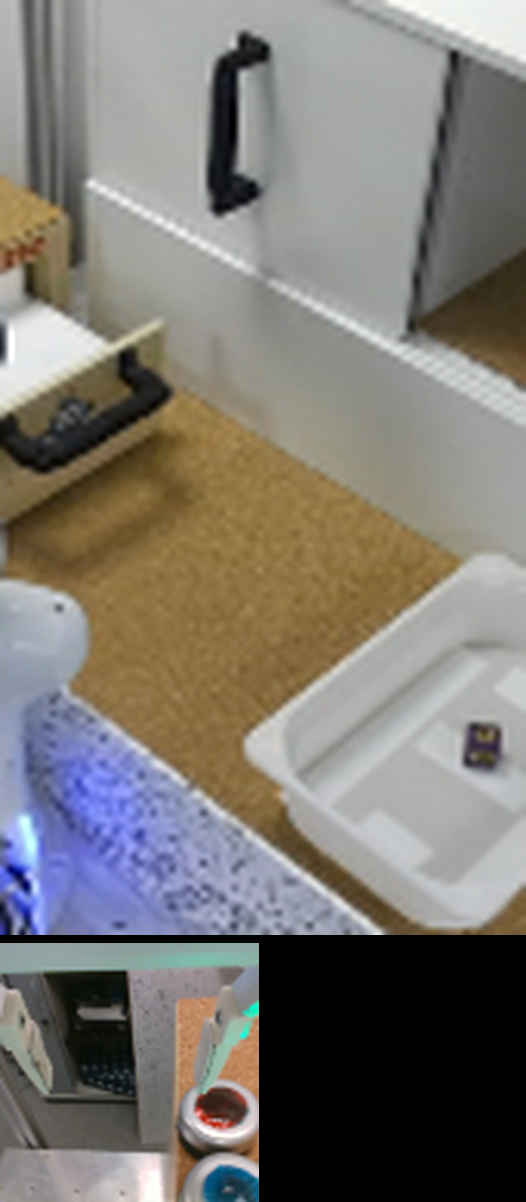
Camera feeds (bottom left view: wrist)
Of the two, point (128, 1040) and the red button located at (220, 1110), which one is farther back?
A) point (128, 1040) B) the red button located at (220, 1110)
A
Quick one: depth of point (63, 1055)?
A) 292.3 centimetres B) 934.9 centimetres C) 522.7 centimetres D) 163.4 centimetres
D
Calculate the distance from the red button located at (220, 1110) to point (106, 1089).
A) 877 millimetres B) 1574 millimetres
B
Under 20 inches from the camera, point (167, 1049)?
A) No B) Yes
A
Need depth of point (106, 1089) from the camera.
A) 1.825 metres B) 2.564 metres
A
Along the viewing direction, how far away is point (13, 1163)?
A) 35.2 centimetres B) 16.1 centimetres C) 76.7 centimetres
C
